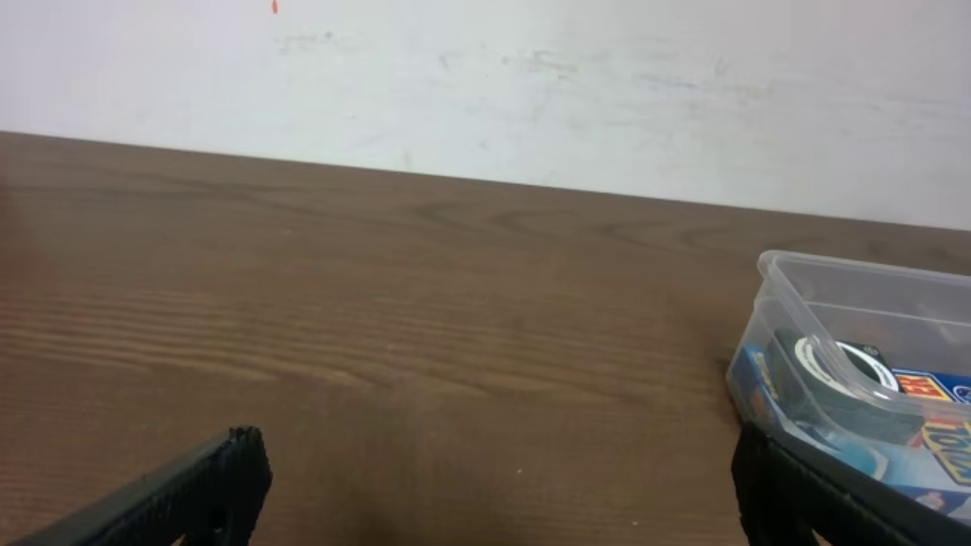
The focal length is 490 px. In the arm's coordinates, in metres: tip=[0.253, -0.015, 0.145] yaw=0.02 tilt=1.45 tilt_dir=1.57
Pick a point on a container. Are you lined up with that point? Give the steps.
Container: at (857, 296)
Going straight down, the gripper lands: below the image
Offset right in the image ~ 0.260 m
Offset up in the image ~ 0.205 m
Image right, in the arm's axes = (cos(yaw), sin(yaw)) = (cos(0.02), sin(0.02)) = (1.000, 0.020)
Image up, in the arm's axes = (-sin(yaw), cos(yaw)) = (-0.020, 1.000)
Move = offset right * image right + offset up * image up = 0.260 * (1.000, 0.020) + 0.205 * (-0.020, 1.000) = (0.256, 0.210) m
New position = tip + move = (0.253, -0.015) + (0.256, 0.210) = (0.509, 0.195) m
Distance to move = sqrt(0.256**2 + 0.210**2) = 0.331 m
Lined up (within 0.02 m)? 0.331 >= 0.02, so no
